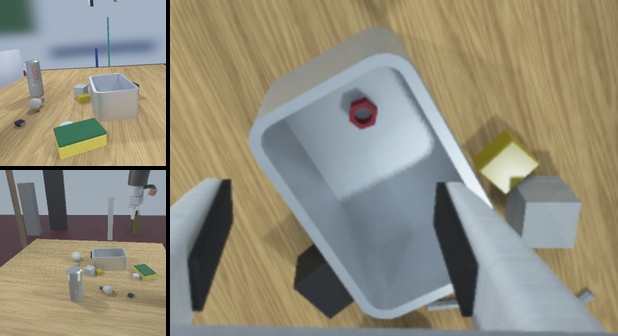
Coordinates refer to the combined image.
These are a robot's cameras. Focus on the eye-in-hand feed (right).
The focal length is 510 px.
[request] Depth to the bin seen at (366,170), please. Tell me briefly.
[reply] In camera coordinates, the bin seen at (366,170) has a depth of 40 cm.
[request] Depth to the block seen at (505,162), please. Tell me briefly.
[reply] In camera coordinates, the block seen at (505,162) has a depth of 39 cm.
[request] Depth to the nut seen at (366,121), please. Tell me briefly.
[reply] In camera coordinates, the nut seen at (366,121) has a depth of 37 cm.
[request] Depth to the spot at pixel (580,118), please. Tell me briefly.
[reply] In camera coordinates, the spot at pixel (580,118) has a depth of 40 cm.
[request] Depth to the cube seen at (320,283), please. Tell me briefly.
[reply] In camera coordinates, the cube seen at (320,283) has a depth of 40 cm.
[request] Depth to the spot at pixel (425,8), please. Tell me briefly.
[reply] In camera coordinates, the spot at pixel (425,8) has a depth of 35 cm.
